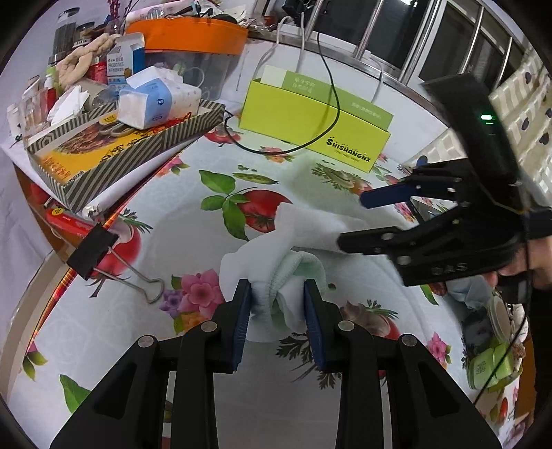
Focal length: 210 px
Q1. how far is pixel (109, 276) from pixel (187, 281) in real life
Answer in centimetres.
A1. About 6.6cm, straight-line.

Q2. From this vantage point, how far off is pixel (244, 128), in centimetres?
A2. About 35.9cm from the camera.

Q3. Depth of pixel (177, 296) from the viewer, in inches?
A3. Close to 5.3in.

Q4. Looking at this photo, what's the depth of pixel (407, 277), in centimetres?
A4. I'd say 10.3cm.

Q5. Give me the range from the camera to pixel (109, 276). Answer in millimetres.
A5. Somewhere near 125mm.

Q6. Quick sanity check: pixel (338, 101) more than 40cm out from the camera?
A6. no

